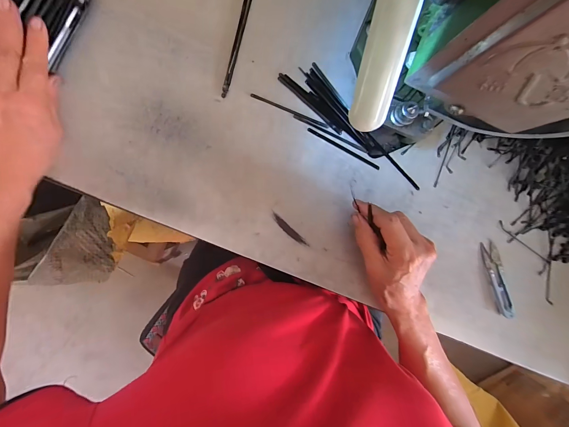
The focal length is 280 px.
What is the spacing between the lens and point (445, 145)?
35.1cm

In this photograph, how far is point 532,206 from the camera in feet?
1.191

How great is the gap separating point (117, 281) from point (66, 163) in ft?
2.875

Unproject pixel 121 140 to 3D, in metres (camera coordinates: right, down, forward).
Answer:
(-0.188, -0.084, 0.324)

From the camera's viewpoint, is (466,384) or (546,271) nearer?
(546,271)

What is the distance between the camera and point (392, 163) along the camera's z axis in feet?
1.144

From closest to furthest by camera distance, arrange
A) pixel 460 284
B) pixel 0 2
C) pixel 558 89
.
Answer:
pixel 558 89 → pixel 0 2 → pixel 460 284

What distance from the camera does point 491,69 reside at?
149 millimetres

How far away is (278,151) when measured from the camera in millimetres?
341

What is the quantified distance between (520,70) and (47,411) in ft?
1.173

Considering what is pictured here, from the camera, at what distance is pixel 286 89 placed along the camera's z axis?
1.086 feet

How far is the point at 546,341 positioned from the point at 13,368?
1.562 metres

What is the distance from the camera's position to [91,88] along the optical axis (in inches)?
12.51

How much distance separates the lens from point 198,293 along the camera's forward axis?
0.420 metres

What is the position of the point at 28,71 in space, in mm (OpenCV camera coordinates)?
(-254, -141, 279)

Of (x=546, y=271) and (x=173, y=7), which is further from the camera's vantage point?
(x=546, y=271)

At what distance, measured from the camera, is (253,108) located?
1.092 ft

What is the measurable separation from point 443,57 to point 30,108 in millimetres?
365

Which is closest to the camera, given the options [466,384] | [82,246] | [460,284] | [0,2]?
[0,2]

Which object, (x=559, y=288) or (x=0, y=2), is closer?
(x=0, y=2)

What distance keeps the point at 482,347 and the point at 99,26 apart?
60.8 cm

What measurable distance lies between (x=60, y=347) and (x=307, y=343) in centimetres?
133.2

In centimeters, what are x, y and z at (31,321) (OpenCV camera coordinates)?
(-95.3, 40.7, 106.0)
